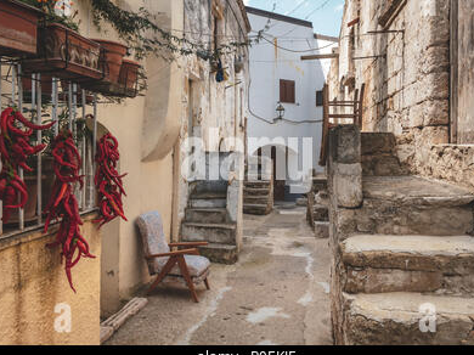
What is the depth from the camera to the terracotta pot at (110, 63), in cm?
214.1
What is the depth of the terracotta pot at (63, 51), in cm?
154.8
